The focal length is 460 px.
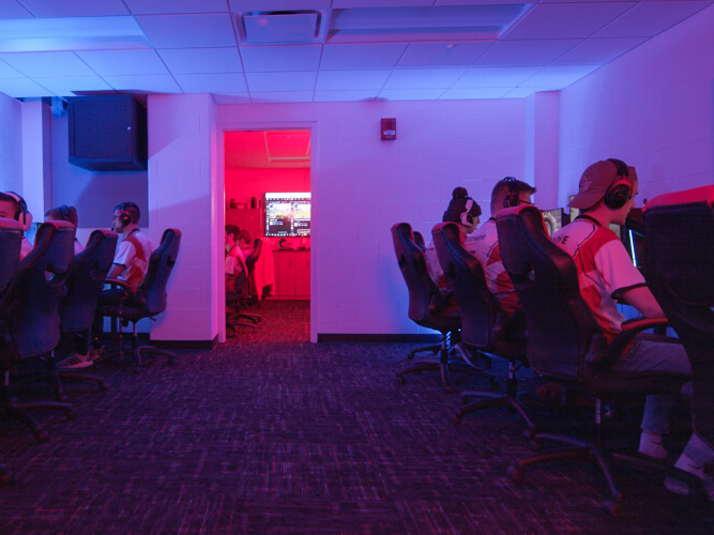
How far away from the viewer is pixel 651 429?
2063 mm

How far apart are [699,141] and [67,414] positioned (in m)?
4.28

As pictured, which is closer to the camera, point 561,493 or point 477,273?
point 561,493

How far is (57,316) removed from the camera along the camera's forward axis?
2.37 meters

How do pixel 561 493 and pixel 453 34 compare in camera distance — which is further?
pixel 453 34

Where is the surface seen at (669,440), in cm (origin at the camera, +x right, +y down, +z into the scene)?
(153, 85, 239)

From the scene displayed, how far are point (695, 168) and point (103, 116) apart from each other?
494 cm

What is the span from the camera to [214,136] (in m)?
4.71

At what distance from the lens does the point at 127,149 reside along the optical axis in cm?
431

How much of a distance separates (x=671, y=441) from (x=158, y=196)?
442 centimetres

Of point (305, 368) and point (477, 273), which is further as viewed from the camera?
point (305, 368)

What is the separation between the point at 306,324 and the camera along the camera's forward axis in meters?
5.98

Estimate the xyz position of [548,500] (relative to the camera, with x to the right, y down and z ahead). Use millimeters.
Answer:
(729, 895, 1822)

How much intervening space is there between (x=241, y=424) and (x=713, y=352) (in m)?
2.11

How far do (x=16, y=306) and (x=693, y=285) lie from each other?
259 cm

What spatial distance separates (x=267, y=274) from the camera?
7.49m

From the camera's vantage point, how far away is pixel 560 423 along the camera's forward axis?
8.79 ft

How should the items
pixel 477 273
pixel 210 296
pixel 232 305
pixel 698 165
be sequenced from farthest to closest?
pixel 232 305
pixel 210 296
pixel 698 165
pixel 477 273

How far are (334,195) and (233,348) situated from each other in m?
1.92

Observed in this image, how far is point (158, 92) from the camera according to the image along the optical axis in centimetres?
441

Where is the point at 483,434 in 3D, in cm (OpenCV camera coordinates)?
(65, 88, 245)

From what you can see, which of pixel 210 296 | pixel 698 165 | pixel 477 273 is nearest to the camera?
pixel 477 273

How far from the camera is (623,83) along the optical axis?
393 centimetres
